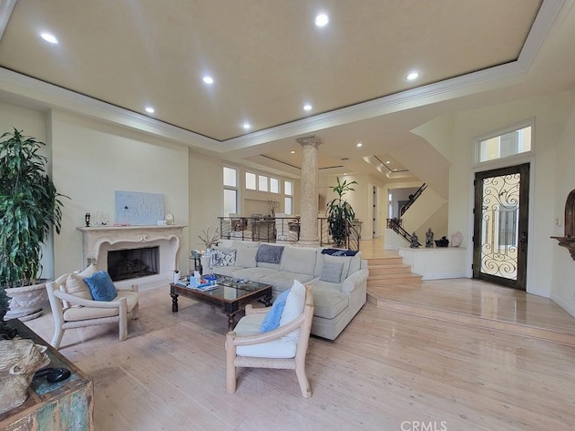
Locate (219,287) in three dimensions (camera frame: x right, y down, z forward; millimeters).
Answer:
(-1059, 1112, 3770)

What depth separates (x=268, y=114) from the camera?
5098 mm

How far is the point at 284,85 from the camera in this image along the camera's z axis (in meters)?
4.00

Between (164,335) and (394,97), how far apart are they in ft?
16.8

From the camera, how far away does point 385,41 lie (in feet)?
9.80

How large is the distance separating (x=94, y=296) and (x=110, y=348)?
712mm

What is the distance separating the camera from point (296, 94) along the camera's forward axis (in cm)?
429

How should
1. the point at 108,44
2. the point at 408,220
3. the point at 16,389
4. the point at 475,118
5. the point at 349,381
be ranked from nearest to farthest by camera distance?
1. the point at 16,389
2. the point at 349,381
3. the point at 108,44
4. the point at 475,118
5. the point at 408,220

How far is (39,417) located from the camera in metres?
1.33

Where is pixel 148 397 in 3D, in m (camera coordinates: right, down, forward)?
(-1.21, 1.58, 2.11)

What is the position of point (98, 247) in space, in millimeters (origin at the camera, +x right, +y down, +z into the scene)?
(-3587, 603, 4615)

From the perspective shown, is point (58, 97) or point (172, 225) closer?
point (58, 97)

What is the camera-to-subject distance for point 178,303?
4.22 m

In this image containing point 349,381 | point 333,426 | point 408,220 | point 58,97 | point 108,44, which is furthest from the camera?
point 408,220

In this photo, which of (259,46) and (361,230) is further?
(361,230)

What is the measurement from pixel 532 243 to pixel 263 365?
5.23 metres

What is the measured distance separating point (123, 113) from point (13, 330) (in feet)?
14.7

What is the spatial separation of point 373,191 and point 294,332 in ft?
32.3

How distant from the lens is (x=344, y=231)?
6376 mm

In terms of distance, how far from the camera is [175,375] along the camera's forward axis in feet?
7.87

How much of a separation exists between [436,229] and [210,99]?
27.3 ft

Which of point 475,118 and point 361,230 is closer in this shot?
point 475,118

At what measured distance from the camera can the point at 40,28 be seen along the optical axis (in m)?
2.82
